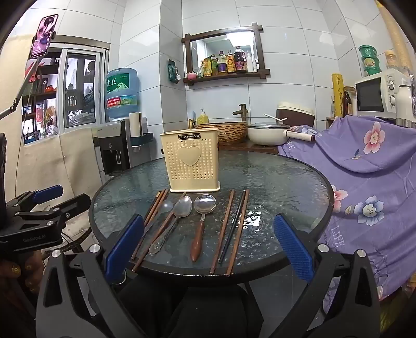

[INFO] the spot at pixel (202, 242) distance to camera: 23.4cm
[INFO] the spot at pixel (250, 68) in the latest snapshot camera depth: 109.3cm
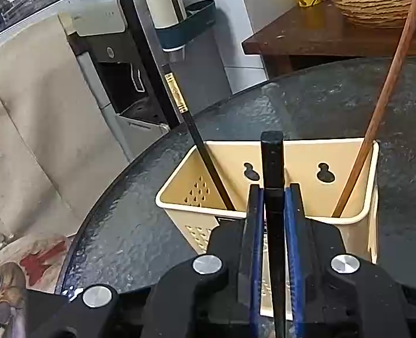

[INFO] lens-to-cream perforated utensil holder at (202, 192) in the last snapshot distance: 29.0cm
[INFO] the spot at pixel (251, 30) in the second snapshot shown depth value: 98.0cm
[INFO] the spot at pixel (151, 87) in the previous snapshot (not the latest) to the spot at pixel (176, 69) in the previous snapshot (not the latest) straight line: 27.0cm
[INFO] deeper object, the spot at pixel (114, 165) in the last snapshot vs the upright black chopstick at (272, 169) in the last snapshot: the spot at pixel (114, 165) in the last snapshot
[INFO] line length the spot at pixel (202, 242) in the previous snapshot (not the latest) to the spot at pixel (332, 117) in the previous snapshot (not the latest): 141.0cm
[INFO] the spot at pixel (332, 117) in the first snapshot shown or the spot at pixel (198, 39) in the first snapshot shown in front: the spot at pixel (332, 117) in the first snapshot shown
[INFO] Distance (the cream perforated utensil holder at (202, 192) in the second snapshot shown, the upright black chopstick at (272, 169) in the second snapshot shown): 17.0cm
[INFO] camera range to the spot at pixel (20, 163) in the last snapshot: 108.4cm
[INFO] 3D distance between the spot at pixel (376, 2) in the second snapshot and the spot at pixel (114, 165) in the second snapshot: 105.1cm
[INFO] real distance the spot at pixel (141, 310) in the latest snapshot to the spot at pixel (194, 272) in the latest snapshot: 1.6cm
